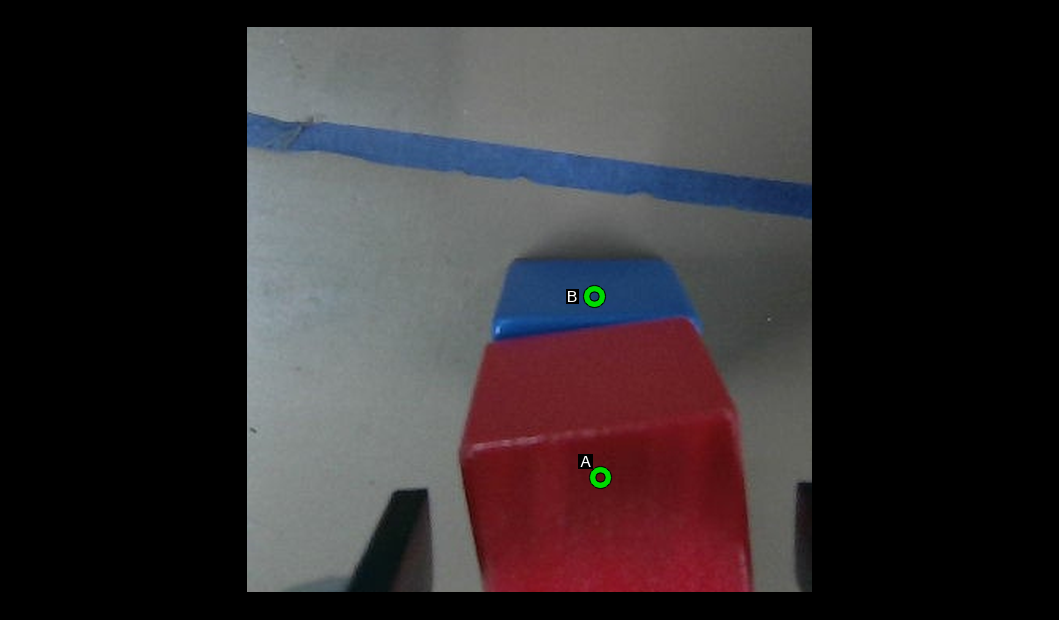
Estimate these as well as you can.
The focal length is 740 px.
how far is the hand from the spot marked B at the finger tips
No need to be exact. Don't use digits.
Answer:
fifty-three millimetres
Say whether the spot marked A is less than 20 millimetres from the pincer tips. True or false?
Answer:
false
